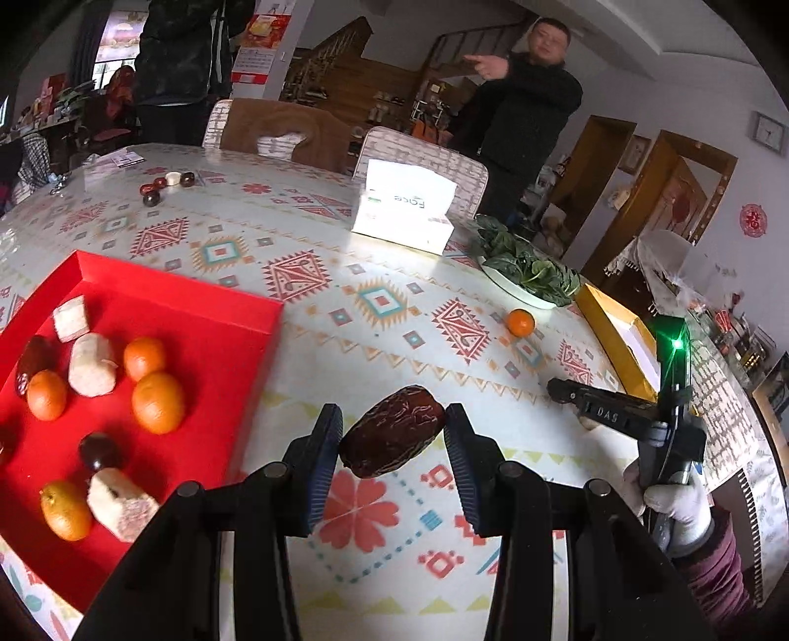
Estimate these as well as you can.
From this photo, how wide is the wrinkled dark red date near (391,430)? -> Approx. 2.5 centimeters
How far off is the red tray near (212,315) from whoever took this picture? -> Approx. 21.0 centimeters
